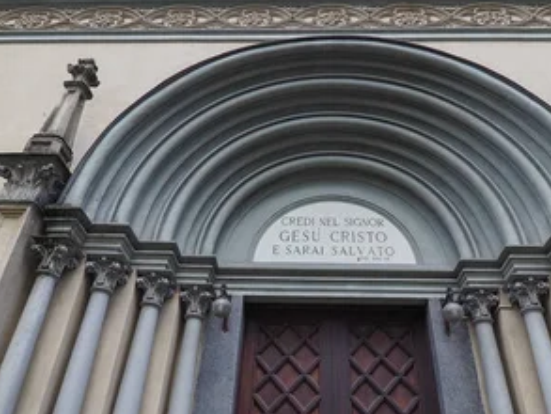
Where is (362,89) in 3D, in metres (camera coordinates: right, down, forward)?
(1.04, -1.39, 6.10)

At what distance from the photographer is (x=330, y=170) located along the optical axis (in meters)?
6.16

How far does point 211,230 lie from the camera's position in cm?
548

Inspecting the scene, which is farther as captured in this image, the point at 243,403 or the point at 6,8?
the point at 6,8

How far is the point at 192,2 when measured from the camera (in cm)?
714

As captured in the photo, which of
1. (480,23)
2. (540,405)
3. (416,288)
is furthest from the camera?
(480,23)

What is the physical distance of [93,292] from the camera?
179 inches

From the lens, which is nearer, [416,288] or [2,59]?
[416,288]

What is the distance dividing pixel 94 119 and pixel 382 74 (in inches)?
133

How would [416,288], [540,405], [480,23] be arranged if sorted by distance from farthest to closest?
[480,23] → [416,288] → [540,405]

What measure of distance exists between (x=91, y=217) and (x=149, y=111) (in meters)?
1.38

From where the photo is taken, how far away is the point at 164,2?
7162 millimetres

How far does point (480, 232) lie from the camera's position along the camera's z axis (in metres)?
5.28

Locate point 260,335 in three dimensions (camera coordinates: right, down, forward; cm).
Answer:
(-15, 136, 532)

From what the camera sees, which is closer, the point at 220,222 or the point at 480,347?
the point at 480,347

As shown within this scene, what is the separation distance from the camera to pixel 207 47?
6640 millimetres

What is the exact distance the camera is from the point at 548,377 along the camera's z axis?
162 inches

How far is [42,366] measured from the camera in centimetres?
412

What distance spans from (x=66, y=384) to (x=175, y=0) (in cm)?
523

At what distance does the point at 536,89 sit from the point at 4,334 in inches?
235

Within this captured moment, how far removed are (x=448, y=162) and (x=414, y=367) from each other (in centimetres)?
227

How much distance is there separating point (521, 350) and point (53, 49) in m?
6.45

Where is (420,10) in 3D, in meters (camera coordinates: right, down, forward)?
(1.95, -2.62, 6.87)
